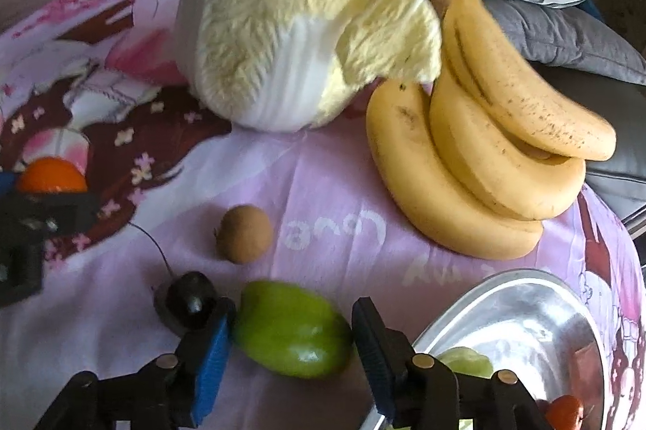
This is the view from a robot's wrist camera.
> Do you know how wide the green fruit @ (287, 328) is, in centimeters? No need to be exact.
I'd estimate 4 cm.
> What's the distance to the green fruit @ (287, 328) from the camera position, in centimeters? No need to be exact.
I'd say 10 cm.
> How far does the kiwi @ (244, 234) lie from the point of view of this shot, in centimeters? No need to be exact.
13 cm from the camera.
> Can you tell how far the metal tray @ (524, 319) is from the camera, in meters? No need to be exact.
The depth is 0.14 m.
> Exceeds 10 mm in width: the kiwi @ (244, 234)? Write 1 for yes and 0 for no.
1
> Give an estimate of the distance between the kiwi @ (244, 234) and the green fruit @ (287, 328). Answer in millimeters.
It's about 47 mm.
